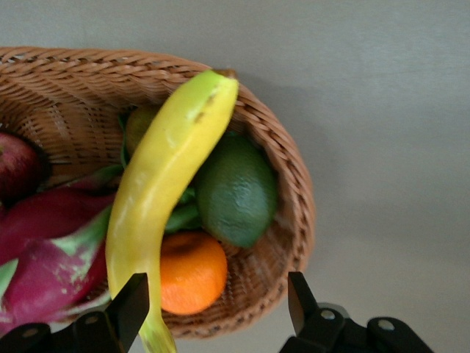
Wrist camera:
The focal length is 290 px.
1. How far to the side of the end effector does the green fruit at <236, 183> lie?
Right by 11 millimetres.
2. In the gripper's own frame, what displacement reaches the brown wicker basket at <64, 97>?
Left by 140 millimetres, up by 120 millimetres and forward by 99 millimetres.
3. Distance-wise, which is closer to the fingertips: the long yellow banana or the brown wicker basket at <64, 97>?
The long yellow banana.
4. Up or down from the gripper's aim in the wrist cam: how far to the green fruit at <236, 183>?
Up by 52 millimetres.
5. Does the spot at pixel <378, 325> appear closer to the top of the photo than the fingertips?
No.
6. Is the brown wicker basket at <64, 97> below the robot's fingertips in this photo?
No.
